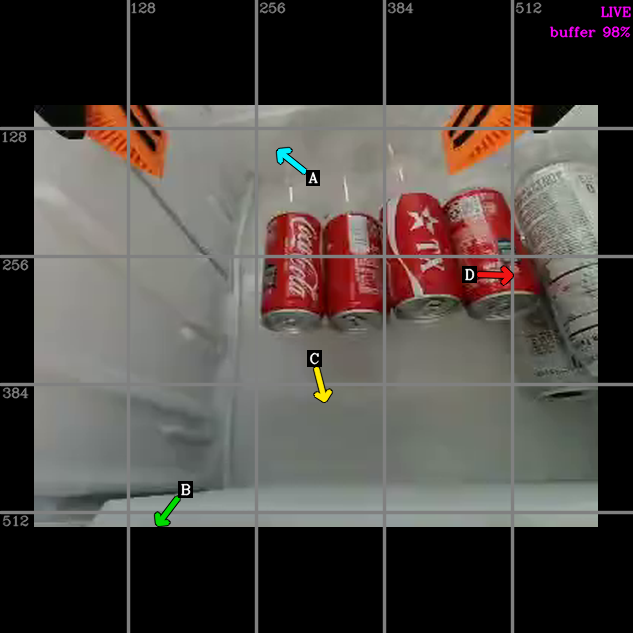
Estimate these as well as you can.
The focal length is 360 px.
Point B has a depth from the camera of 14.1 centimeters.
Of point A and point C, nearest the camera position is point C.
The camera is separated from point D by 27.0 centimeters.
